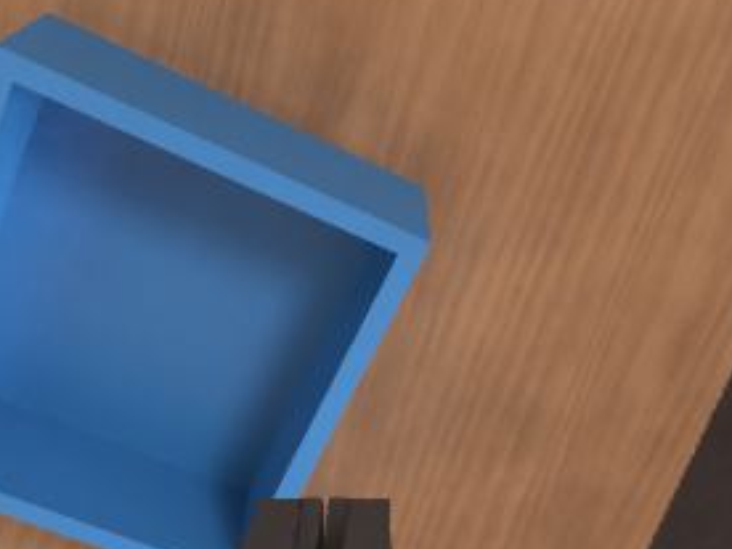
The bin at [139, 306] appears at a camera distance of 41cm.
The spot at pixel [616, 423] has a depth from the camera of 43cm.
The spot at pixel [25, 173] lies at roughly 39cm from the camera.
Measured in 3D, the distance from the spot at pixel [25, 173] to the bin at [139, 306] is 6cm.
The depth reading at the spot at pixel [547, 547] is 45cm.
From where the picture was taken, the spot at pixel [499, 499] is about 44cm away.
